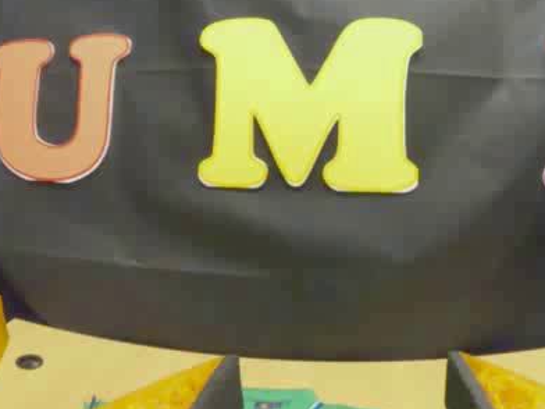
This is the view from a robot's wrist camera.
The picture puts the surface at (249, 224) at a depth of 73.8 centimetres.
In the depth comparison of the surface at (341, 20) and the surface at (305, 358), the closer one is the surface at (341, 20).
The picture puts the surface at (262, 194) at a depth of 73.3 centimetres.
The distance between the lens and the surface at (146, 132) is 74.1 centimetres.
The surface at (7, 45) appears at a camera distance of 72.0 centimetres.
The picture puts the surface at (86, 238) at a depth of 77.6 centimetres.
